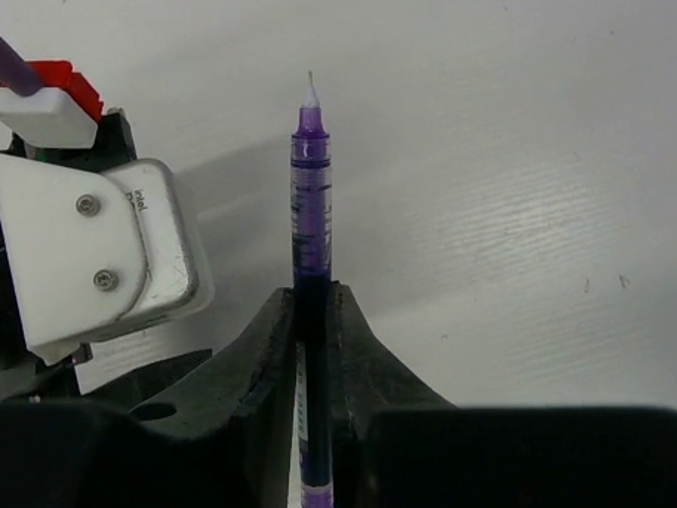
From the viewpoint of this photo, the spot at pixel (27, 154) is 16 cm away.
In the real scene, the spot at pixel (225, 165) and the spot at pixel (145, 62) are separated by 8 cm, point to point.
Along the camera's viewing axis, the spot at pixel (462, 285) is 30 cm out.
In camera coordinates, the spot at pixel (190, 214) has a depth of 16 cm.
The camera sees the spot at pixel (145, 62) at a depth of 34 cm.
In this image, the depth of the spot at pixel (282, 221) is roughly 32 cm.
